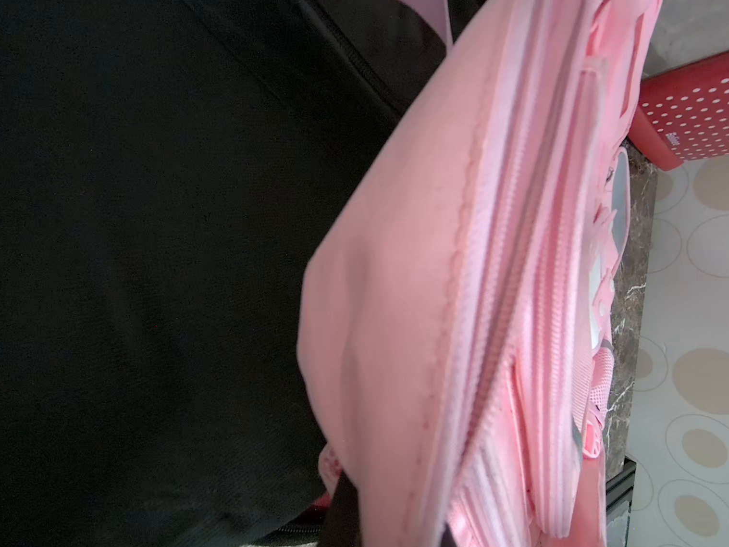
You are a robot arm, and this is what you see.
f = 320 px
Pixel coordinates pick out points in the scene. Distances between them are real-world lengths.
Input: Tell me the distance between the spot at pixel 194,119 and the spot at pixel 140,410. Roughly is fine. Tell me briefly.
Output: About 10cm, straight-line.
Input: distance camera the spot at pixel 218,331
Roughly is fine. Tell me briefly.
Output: Roughly 13cm.
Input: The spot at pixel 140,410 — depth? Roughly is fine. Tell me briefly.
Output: Estimated at 11cm.
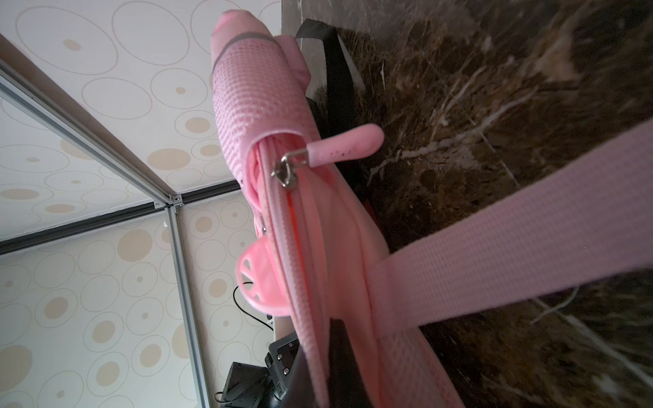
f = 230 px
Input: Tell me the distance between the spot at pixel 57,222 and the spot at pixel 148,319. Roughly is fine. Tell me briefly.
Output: About 42cm, straight-line.
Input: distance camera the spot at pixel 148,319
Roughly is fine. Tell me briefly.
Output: Roughly 74cm.
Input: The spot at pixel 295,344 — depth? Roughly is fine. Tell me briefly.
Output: Estimated at 33cm.
